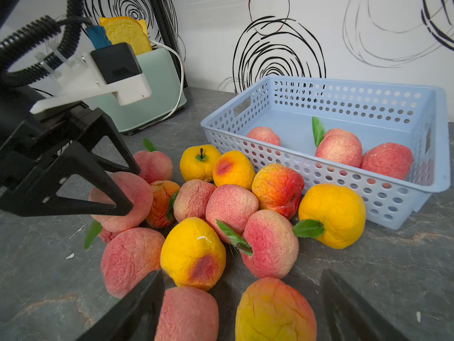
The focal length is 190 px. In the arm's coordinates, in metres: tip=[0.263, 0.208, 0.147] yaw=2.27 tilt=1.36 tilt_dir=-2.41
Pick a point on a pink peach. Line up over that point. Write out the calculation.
Pink peach: at (131, 183)
Where the gripper would land: (260, 326)
Error right in the image ≈ -0.140 m
Error up in the image ≈ 0.123 m
Image right, in the arm's axes = (cos(yaw), sin(yaw)) = (cos(2.27), sin(2.27)) = (-0.644, 0.765)
Image up, in the arm's axes = (-sin(yaw), cos(yaw)) = (-0.765, -0.644)
Move = error right × image right + error up × image up = -0.140 × (-0.644, 0.765) + 0.123 × (-0.765, -0.644) = (-0.004, -0.186) m
New position = tip + move = (0.263, 0.208) + (-0.004, -0.186) = (0.259, 0.022) m
Distance to move = √((-0.004)² + (-0.186)²) = 0.186 m
Lined up to begin with (within 0.02 m)? 0.186 ≥ 0.02, so no
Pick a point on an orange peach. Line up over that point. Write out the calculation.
Orange peach: at (279, 183)
Where the gripper would land: (260, 326)
Error right in the image ≈ 0.034 m
Error up in the image ≈ 0.134 m
Image right, in the arm's axes = (cos(yaw), sin(yaw)) = (cos(2.27), sin(2.27)) = (-0.644, 0.765)
Image up, in the arm's axes = (-sin(yaw), cos(yaw)) = (-0.765, -0.644)
Move = error right × image right + error up × image up = 0.034 × (-0.644, 0.765) + 0.134 × (-0.765, -0.644) = (-0.124, -0.060) m
New position = tip + move = (0.263, 0.208) + (-0.124, -0.060) = (0.139, 0.148) m
Distance to move = √((-0.124)² + (-0.060)²) = 0.138 m
Lined up to begin with (within 0.02 m)? 0.138 ≥ 0.02, so no
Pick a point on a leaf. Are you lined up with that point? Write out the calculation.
Leaf: at (239, 242)
Where the gripper would land: (260, 326)
Error right in the image ≈ -0.018 m
Error up in the image ≈ 0.072 m
Image right, in the arm's axes = (cos(yaw), sin(yaw)) = (cos(2.27), sin(2.27)) = (-0.644, 0.765)
Image up, in the arm's axes = (-sin(yaw), cos(yaw)) = (-0.765, -0.644)
Move = error right × image right + error up × image up = -0.018 × (-0.644, 0.765) + 0.072 × (-0.765, -0.644) = (-0.043, -0.060) m
New position = tip + move = (0.263, 0.208) + (-0.043, -0.060) = (0.220, 0.148) m
Distance to move = √((-0.043)² + (-0.060)²) = 0.074 m
Lined up (within 0.02 m)? 0.074 ≥ 0.02, so no
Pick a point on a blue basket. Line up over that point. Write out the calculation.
Blue basket: at (400, 114)
Where the gripper would land: (260, 326)
Error right in the image ≈ 0.288 m
Error up in the image ≈ 0.305 m
Image right, in the arm's axes = (cos(yaw), sin(yaw)) = (cos(2.27), sin(2.27)) = (-0.644, 0.765)
Image up, in the arm's axes = (-sin(yaw), cos(yaw)) = (-0.765, -0.644)
Move = error right × image right + error up × image up = 0.288 × (-0.644, 0.765) + 0.305 × (-0.765, -0.644) = (-0.419, 0.024) m
New position = tip + move = (0.263, 0.208) + (-0.419, 0.024) = (-0.156, 0.232) m
Distance to move = √((-0.419)² + 0.024²) = 0.420 m
Lined up to begin with (within 0.02 m)? 0.420 ≥ 0.02, so no
